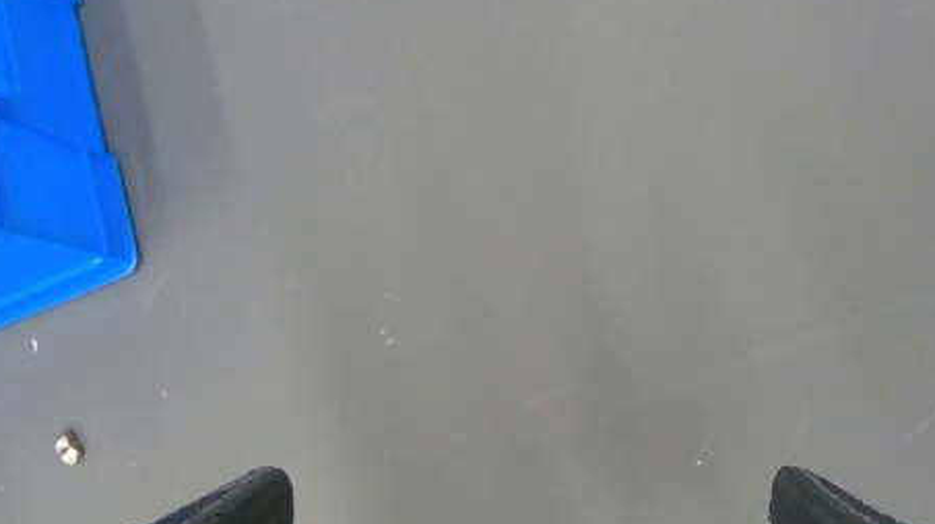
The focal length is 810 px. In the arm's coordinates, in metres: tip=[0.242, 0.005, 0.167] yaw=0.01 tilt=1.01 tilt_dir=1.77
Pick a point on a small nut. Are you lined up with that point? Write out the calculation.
Small nut: at (69, 448)
Going straight down, the gripper lands at: (650, 474)
Offset right in the picture ≈ -0.264 m
Offset up in the picture ≈ 0.009 m
Picture right, in the arm's axes = (cos(yaw), sin(yaw)) = (cos(0.01), sin(0.01)) = (1.000, 0.010)
Picture up, in the arm's axes = (-sin(yaw), cos(yaw)) = (-0.010, 1.000)
Move = offset right * picture right + offset up * picture up = -0.264 * (1.000, 0.010) + 0.009 * (-0.010, 1.000) = (-0.264, 0.006) m
Target = tip + move = (0.242, 0.005) + (-0.264, 0.006) = (-0.022, 0.011) m
Length of the move = sqrt((-0.264)^2 + 0.006^2) = 0.264 m
Lined up (within 0.02 m)? 0.264 >= 0.02, so no
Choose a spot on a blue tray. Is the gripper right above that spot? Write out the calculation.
Blue tray: at (9, 221)
Going straight down, the gripper lands at: (650, 474)
Offset right in the picture ≈ -0.225 m
Offset up in the picture ≈ 0.091 m
Picture right, in the arm's axes = (cos(yaw), sin(yaw)) = (cos(0.01), sin(0.01)) = (1.000, 0.010)
Picture up, in the arm's axes = (-sin(yaw), cos(yaw)) = (-0.010, 1.000)
Move = offset right * picture right + offset up * picture up = -0.225 * (1.000, 0.010) + 0.091 * (-0.010, 1.000) = (-0.226, 0.089) m
Target = tip + move = (0.242, 0.005) + (-0.226, 0.089) = (0.016, 0.094) m
Length of the move = sqrt((-0.226)^2 + 0.089^2) = 0.243 m
Lined up (within 0.02 m)? 0.243 >= 0.02, so no
